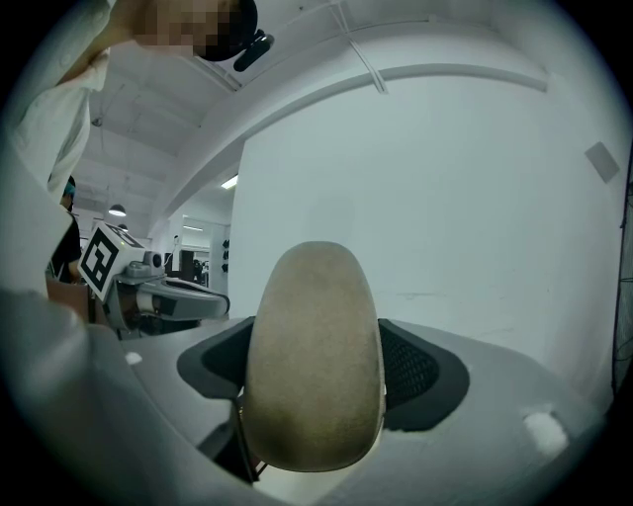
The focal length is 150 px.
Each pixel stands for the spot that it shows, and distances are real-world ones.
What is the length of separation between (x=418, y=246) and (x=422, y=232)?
0.046 meters

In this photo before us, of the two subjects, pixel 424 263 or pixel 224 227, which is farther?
pixel 224 227

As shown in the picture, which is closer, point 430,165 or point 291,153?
point 430,165

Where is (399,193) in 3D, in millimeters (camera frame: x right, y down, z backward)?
(277, -195, -449)

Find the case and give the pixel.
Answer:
(315,362)

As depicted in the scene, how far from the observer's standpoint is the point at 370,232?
488mm

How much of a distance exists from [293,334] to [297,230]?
0.581 m

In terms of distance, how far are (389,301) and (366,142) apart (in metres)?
0.606

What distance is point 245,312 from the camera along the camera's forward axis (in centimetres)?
73.5

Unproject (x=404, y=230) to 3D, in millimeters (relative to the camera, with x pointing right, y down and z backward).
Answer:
(279, -65, -437)

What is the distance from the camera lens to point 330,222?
557mm

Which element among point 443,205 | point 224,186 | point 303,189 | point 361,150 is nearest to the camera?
point 443,205

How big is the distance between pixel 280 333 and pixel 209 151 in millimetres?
1842

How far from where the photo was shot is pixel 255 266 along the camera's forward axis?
723 millimetres

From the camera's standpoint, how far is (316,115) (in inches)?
25.16

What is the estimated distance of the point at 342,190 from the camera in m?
0.545

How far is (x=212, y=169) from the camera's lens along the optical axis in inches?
47.87

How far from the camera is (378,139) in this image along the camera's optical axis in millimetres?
487
